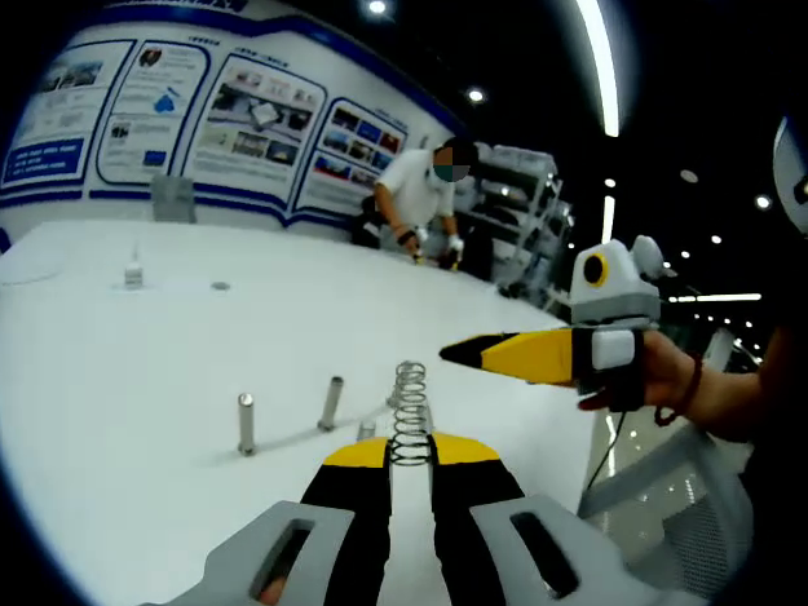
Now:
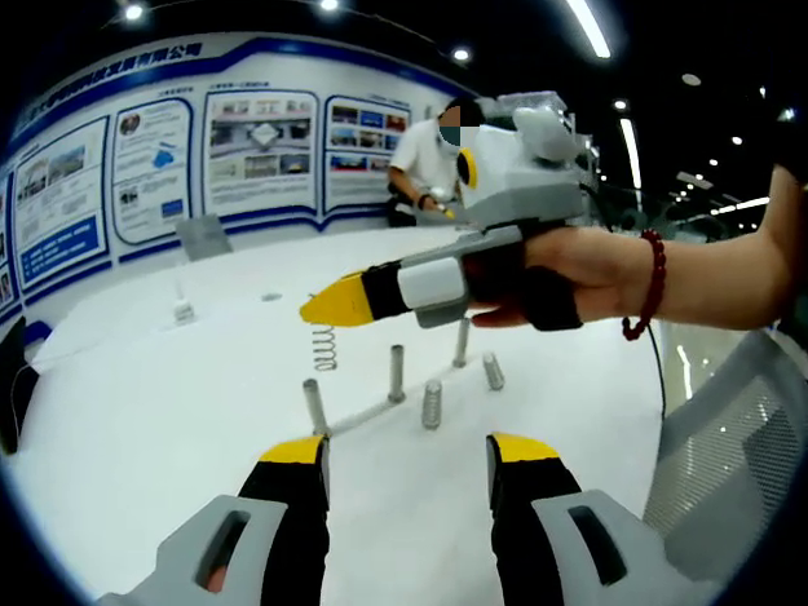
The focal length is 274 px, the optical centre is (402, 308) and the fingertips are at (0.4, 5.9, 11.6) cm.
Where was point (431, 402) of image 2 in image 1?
[364, 438]
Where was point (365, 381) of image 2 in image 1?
[298, 406]
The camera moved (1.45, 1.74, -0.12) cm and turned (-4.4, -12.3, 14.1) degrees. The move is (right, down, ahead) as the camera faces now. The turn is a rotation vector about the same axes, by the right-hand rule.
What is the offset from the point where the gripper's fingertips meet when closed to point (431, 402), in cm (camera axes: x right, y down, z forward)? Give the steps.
In image 1: (364, 438)
Lens distortion: too large to triangulate
Depth ≈ 23.8 cm
Right of the camera ≈ 2.6 cm
Down from the camera ≈ 8.5 cm
From the fingertips = (right, down, depth) − fingertips = (2.6, 8.5, 23.8) − (0.4, 5.9, 11.6) = (2.2, 2.6, 12.2) cm
Between the fingers? no
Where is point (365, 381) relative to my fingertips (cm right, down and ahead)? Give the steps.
In image 1: (298, 406)
Lens distortion: too large to triangulate
Depth ≈ 27.8 cm
Right of the camera ≈ -3.9 cm
Down from the camera ≈ 7.6 cm
From the fingertips = (right, down, depth) − fingertips = (-3.9, 7.6, 27.8) − (0.4, 5.9, 11.6) = (-4.3, 1.7, 16.2) cm
Between the fingers? no
